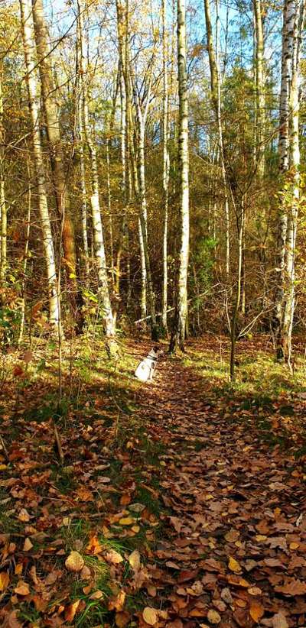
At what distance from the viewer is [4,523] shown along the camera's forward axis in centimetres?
311

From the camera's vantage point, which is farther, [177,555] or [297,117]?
[297,117]

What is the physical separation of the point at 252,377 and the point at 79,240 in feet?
46.5

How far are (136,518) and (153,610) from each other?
95 cm

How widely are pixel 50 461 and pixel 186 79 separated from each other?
374 inches

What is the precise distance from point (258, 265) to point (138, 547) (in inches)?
383

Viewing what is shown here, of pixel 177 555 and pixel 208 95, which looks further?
pixel 208 95

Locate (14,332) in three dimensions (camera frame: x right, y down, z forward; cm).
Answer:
(-260, 35, 775)

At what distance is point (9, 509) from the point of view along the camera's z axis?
3.33 m

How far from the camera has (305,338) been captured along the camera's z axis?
10.5 m

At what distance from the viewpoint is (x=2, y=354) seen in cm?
603

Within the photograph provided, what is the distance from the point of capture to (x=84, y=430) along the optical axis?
198 inches

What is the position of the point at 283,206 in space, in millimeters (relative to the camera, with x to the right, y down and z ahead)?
(2240, -1846, 7074)

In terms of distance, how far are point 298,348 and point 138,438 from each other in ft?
22.3

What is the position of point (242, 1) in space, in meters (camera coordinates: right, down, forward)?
(3.76, -13.12, 17.25)

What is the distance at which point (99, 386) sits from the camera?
6695 millimetres

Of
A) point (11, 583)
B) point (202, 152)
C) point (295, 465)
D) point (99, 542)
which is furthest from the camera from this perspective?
point (202, 152)

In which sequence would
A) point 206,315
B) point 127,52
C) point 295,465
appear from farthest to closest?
point 206,315 → point 127,52 → point 295,465

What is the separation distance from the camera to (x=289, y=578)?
281 centimetres

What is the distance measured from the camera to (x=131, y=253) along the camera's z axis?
19094 millimetres

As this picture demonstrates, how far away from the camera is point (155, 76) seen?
51.1 ft

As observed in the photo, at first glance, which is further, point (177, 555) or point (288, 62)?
point (288, 62)

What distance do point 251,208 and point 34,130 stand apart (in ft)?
27.8
